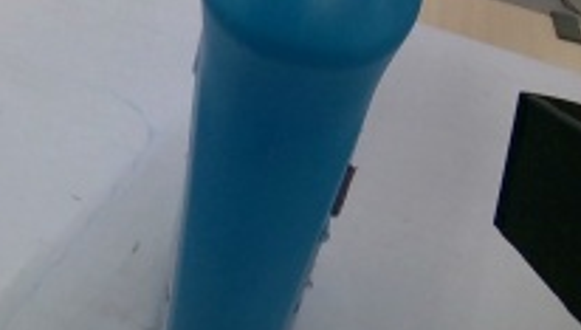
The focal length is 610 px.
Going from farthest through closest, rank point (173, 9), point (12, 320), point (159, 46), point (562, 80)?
point (562, 80) → point (173, 9) → point (159, 46) → point (12, 320)

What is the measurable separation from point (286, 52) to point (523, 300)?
214 mm

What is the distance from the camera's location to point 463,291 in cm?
29.0

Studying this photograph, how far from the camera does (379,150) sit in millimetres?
348

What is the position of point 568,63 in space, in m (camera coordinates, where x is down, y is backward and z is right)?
(-0.078, -0.495, 0.206)

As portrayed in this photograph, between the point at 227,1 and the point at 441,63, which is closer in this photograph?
the point at 227,1

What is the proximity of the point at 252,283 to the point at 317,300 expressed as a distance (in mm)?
100

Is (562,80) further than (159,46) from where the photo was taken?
Yes

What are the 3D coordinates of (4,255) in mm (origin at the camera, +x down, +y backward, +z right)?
(39, -246, -120)

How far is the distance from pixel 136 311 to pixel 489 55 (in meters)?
0.320

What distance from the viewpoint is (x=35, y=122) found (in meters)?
0.307

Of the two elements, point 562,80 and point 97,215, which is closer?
point 97,215

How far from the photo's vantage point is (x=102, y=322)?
23.6cm

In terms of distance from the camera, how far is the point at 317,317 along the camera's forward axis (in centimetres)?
26.2

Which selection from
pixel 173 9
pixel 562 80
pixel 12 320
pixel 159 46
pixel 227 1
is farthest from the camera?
pixel 562 80

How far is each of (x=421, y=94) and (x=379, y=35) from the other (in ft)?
0.911

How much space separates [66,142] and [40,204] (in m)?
0.043

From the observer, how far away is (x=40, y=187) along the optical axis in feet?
0.906

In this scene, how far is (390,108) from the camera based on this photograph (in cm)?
38.0

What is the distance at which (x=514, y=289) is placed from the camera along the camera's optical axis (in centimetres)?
29.8

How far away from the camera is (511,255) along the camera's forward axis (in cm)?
31.2

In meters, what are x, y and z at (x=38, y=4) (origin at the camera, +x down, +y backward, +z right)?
(-0.109, -0.390, -0.172)

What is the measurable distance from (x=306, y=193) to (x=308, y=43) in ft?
0.145
